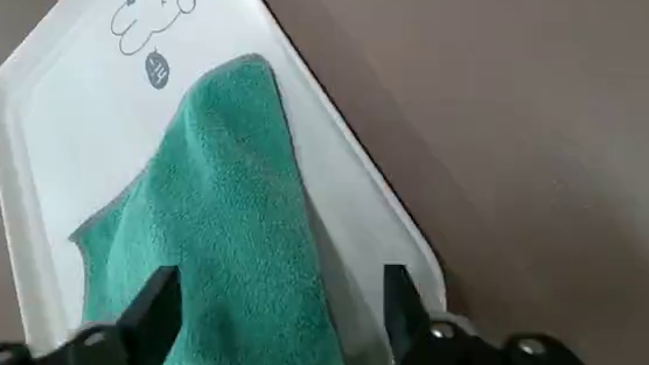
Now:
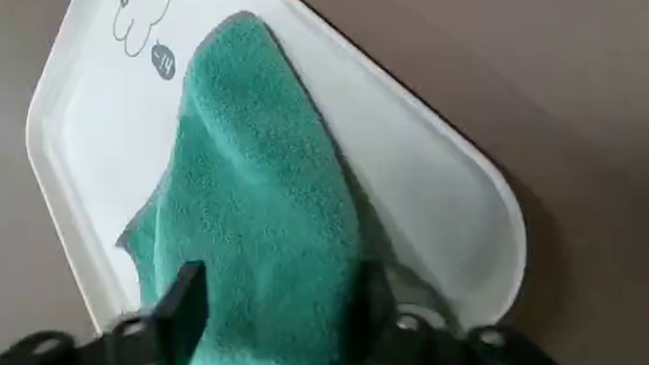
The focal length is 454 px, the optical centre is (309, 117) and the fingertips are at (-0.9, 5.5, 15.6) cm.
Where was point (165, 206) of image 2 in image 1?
[133, 211]
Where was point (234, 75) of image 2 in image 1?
[231, 108]
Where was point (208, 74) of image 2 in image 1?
[207, 99]
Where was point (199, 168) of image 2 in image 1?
[177, 183]
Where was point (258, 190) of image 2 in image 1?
[236, 220]
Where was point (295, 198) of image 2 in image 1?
[272, 237]
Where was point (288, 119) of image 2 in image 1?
[272, 165]
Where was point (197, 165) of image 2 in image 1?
[176, 180]
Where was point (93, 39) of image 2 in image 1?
[87, 23]
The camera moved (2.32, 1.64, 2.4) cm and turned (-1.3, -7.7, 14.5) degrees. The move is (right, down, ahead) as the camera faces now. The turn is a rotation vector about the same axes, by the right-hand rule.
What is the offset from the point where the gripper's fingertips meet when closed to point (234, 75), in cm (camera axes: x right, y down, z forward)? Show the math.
Match in image 1: (231, 108)
Lens distortion: small
Corrected for the turn = (231, 108) rotated by (1.3, 7.7, -14.5) degrees = (291, 110)
Shift in x = 291 - 234 = 57 px
Pixels from centre = 291 - 309 = -18 px
Depth = (focal length * move right - pixels from centre * move ahead) / shift = (454 * 2.32 - (-18) * 2.4) / 57 = (1053.28 - (-43.2)) / 57 = 1096.48 / 57 = 19.2 cm
Right of the camera = (x - centre x) * depth / focal length = (234 - 309) * 19.2 / 454 = -3.2 cm
Down from the camera = (y - centre y) * depth / focal length = (75 - 117) * 19.2 / 454 = -1.8 cm
Offset = (right, down, depth) - fingertips = (-3.2, -1.8, 19.2) - (-0.9, 5.5, 15.6) = (-2.3, -7.3, 3.6) cm
Is that point where the fingertips would close? no
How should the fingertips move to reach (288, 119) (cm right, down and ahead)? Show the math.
Match in image 1: (272, 165)
Lens distortion: small
Corrected for the turn = (272, 165) rotated by (1.3, 7.7, -14.5) degrees = (344, 155)
Shift in x = 344 - 288 = 56 px
Pixels from centre = 344 - 309 = 35 px
Depth = (focal length * move right - pixels from centre * move ahead) / shift = (454 * 2.32 - 35 * 2.4) / 56 = (1053.28 - 84) / 56 = 969.28 / 56 = 17.3 cm
Right of the camera = (x - centre x) * depth / focal length = (288 - 309) * 17.3 / 454 = -0.8 cm
Down from the camera = (y - centre y) * depth / focal length = (119 - 117) * 17.3 / 454 = 0.1 cm
Offset = (right, down, depth) - fingertips = (-0.8, 0.1, 17.3) - (-0.9, 5.5, 15.6) = (0.1, -5.4, 1.7) cm
Is that point where the fingertips would close? no
